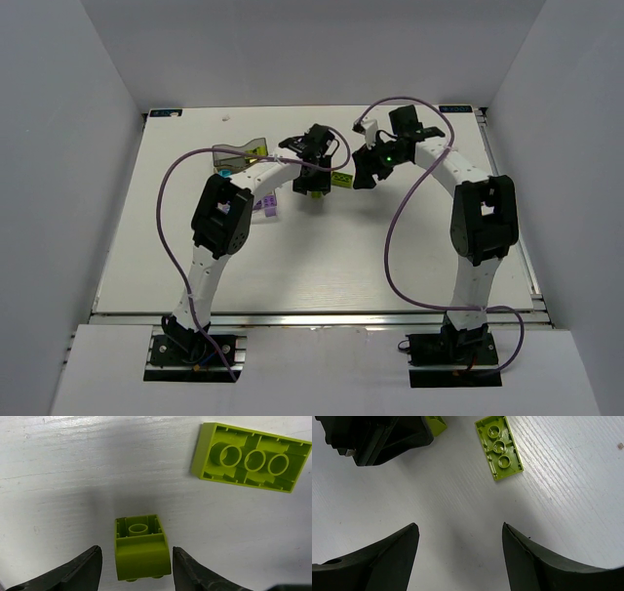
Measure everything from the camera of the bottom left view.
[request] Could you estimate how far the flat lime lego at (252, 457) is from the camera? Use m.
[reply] About 0.131 m from the camera.
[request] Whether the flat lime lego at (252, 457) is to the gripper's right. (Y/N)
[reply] Y
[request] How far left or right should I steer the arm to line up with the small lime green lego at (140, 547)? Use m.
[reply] Around 0.003 m to the right.
